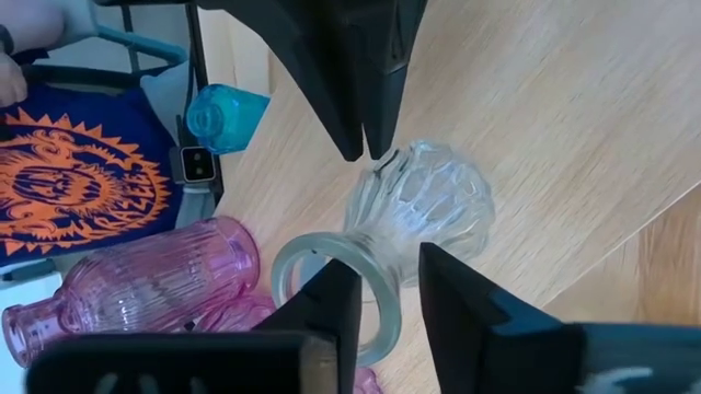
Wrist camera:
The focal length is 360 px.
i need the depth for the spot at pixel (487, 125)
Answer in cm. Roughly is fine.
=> 17 cm
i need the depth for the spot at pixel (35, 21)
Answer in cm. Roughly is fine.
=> 69 cm
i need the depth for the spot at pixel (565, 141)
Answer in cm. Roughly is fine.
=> 15 cm
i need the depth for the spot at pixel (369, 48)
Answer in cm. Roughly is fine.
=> 12 cm
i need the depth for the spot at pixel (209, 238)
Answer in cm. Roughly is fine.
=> 24 cm
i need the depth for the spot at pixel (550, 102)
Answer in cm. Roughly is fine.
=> 16 cm
